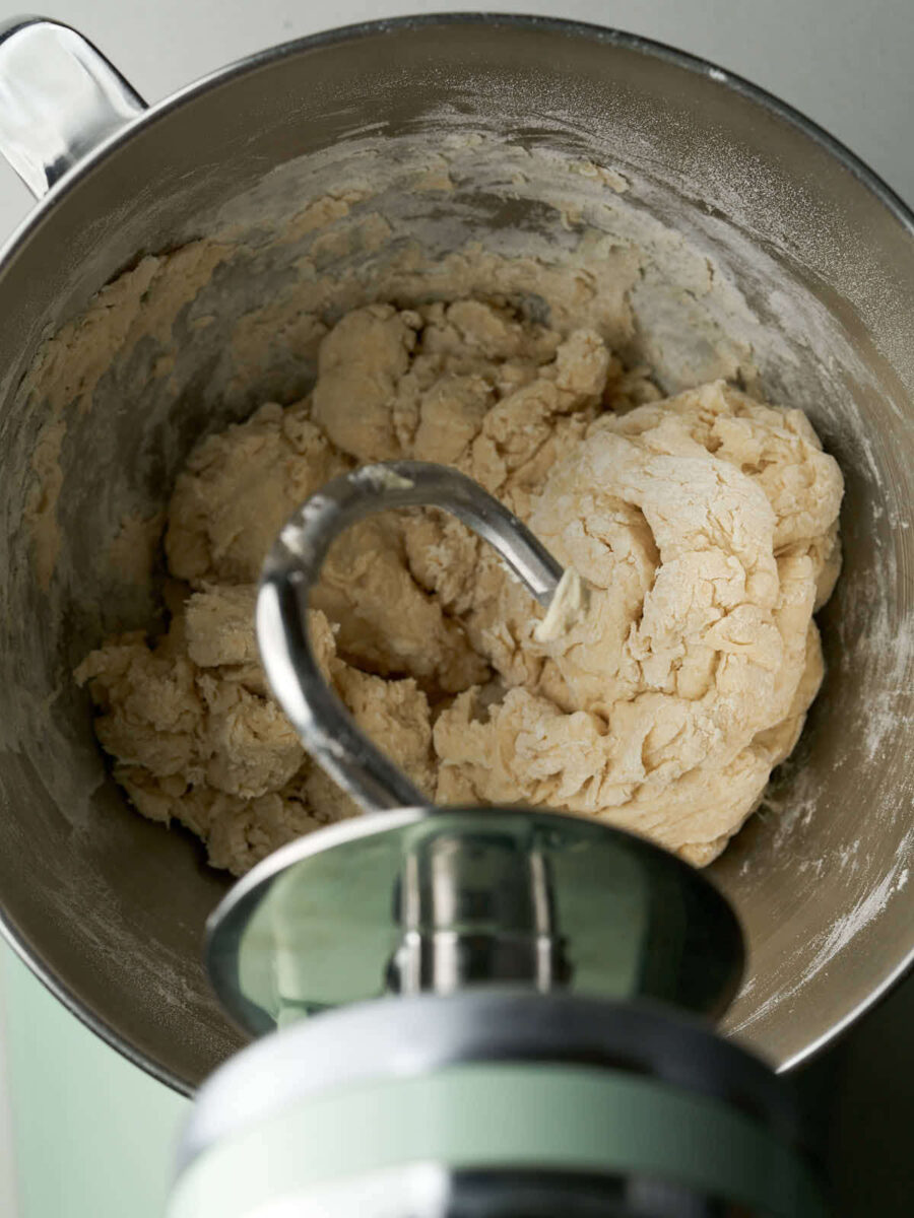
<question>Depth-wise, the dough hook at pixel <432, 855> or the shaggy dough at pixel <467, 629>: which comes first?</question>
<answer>the dough hook</answer>
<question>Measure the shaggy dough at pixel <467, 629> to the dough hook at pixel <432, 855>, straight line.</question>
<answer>22.6 centimetres</answer>
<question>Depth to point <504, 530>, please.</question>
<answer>43.3 centimetres</answer>
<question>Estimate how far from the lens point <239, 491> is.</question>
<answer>52.2 centimetres</answer>
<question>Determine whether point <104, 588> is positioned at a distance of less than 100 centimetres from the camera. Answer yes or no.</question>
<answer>yes</answer>
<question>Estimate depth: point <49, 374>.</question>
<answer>45.4 centimetres</answer>
